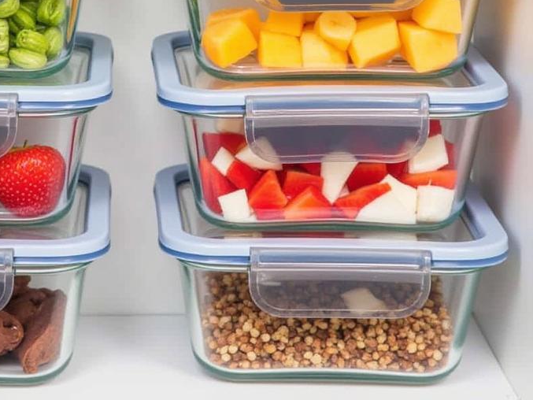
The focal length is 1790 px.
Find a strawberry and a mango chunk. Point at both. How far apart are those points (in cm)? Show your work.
Strawberry: at (27, 179), depth ≈ 86.7 cm
Mango chunk: at (427, 47), depth ≈ 86.4 cm
Offset in the image plane ≈ 20.3 cm
Depth offset = 86.7 − 86.4 = 0.3 cm
Distance = √(offset in the image plane² + depth offset²) = √(20.3² + 0.3²) = 20.3 cm
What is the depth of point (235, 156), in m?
0.878
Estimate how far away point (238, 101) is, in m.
0.859
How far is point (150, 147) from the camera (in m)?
0.980
